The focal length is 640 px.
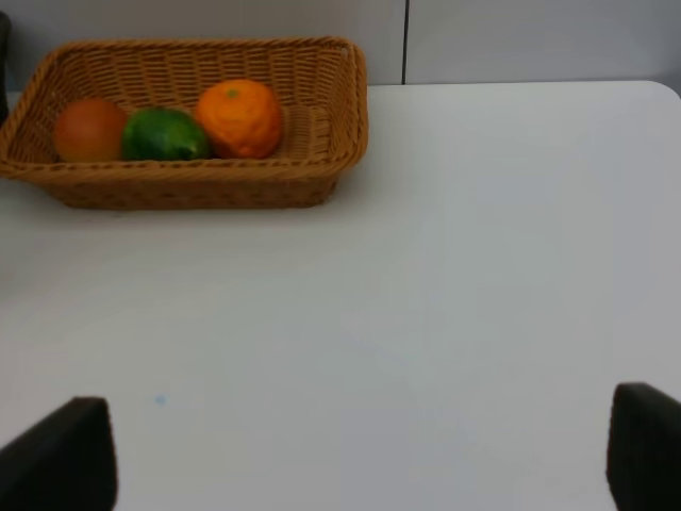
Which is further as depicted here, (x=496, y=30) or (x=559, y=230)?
(x=496, y=30)

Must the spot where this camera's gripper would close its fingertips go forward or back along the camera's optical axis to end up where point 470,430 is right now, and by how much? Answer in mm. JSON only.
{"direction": "forward", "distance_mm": 287}

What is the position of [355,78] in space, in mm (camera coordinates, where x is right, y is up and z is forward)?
(16, 163, 576)

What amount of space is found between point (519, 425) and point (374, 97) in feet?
1.27

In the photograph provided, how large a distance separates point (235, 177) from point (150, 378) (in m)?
0.16

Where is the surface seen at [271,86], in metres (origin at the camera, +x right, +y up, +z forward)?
(-0.066, 0.173, 0.642)

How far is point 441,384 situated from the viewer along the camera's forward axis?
430 mm

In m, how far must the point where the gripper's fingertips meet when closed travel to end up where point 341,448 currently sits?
0.29

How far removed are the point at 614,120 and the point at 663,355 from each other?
27.8cm

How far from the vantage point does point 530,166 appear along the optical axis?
1.923ft

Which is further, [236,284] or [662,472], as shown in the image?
[236,284]

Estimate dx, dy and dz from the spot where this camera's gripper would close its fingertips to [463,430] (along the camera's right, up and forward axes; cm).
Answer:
(7.5, -7.7, 28.7)

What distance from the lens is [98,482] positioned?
0.11 m

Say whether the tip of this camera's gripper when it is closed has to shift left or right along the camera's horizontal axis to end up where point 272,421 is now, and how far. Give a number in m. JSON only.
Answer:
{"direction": "left", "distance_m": 0.047}

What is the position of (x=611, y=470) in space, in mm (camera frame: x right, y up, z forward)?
(50, -38, 119)

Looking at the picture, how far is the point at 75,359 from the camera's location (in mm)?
454

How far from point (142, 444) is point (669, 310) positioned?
0.38 metres

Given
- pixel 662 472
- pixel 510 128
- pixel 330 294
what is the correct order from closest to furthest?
pixel 662 472 → pixel 330 294 → pixel 510 128

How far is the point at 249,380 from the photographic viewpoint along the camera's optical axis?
43.7 centimetres

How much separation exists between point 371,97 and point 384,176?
0.13 m

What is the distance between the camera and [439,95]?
0.67 meters

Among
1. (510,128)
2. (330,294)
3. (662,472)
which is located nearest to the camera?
(662,472)

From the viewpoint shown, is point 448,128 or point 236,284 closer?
point 236,284

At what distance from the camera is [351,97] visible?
0.56 m

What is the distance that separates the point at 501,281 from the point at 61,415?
1.385ft

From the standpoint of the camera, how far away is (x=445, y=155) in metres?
0.60

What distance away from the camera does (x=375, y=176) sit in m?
0.58
